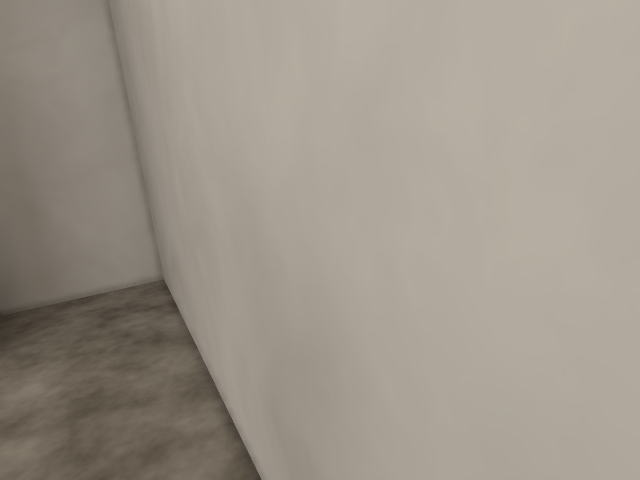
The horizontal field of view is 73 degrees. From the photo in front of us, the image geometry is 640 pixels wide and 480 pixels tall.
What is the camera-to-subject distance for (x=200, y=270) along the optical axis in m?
1.088

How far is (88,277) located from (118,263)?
15.2cm

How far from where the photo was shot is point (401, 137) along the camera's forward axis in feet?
0.853

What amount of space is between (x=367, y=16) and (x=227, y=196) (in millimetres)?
456

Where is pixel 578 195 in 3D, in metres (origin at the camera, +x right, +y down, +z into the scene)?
(0.102, -0.018, 0.168)

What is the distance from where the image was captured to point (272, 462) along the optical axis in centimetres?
77.0

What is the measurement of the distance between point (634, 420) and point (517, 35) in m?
0.161

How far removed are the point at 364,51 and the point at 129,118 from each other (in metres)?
2.118

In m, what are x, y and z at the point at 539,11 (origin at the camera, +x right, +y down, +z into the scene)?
(0.086, -0.090, 0.168)

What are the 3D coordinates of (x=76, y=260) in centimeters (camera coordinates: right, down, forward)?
(-120.0, 10.1, 211.1)

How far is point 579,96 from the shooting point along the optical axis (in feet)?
0.527

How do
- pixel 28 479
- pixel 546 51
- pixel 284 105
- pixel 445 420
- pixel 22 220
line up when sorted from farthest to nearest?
1. pixel 22 220
2. pixel 28 479
3. pixel 284 105
4. pixel 445 420
5. pixel 546 51

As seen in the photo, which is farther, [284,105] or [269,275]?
[269,275]

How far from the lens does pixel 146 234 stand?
2.234m

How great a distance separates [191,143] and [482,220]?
754mm

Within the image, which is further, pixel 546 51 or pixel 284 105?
pixel 284 105

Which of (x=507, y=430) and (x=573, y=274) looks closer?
(x=573, y=274)

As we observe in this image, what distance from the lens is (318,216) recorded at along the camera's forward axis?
38.9 cm

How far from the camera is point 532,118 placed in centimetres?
18.0

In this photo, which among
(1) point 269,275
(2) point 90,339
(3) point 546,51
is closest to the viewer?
(3) point 546,51

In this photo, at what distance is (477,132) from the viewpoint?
207 mm

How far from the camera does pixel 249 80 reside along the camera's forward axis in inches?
18.99

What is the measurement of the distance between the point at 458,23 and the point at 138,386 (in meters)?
1.369
